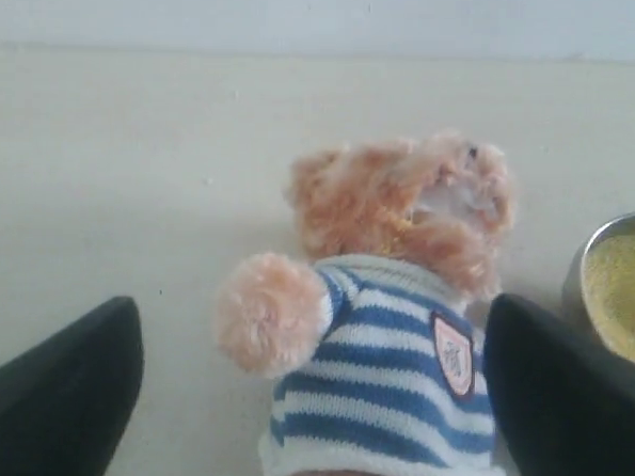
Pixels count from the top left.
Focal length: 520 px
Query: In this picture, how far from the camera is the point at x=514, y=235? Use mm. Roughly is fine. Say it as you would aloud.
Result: four hundred millimetres
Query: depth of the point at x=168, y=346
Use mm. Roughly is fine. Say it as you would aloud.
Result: three hundred twenty-four millimetres
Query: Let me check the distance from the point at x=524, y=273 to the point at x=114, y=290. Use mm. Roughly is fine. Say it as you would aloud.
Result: two hundred eighty-two millimetres
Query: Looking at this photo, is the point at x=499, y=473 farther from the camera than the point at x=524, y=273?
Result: nope
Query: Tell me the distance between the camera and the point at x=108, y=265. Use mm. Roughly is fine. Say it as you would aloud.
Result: three hundred forty-nine millimetres
